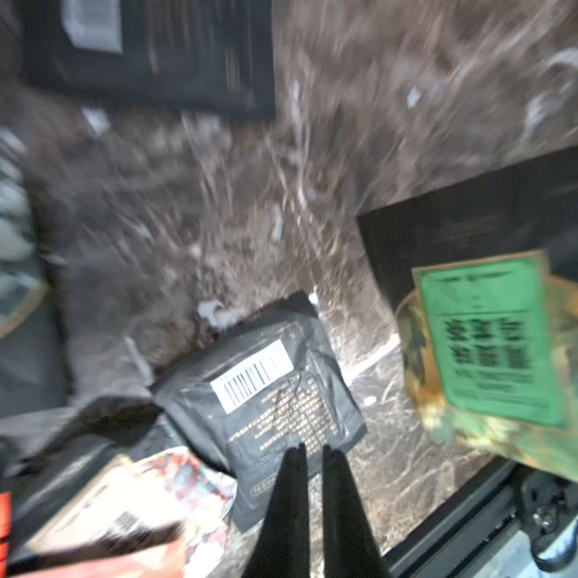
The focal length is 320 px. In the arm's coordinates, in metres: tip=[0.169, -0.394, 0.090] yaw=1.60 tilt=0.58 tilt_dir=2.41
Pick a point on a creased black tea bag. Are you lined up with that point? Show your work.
Creased black tea bag: pixel (266, 396)
Spot straight below the gripper: (266, 383)
Gap right in the picture ≈ 0.000 m
Gap up in the picture ≈ -0.006 m
Picture right, in the arm's axes = (cos(yaw), sin(yaw)) = (cos(1.60), sin(1.60)) = (-0.029, 1.000)
Picture up, in the arm's axes = (-sin(yaw), cos(yaw)) = (-1.000, -0.029)
Move = gap right · picture right + gap up · picture up = 0.000 · (-0.029, 1.000) + (-0.006) · (-1.000, -0.029) = (0.006, 0.000) m
Target = tip + move = (0.169, -0.394) + (0.006, 0.000) = (0.175, -0.394) m
Length of the move = √(0.006² + 0.000²) = 0.006 m
Lined up (within 0.02 m)? 0.006 < 0.02, so yes
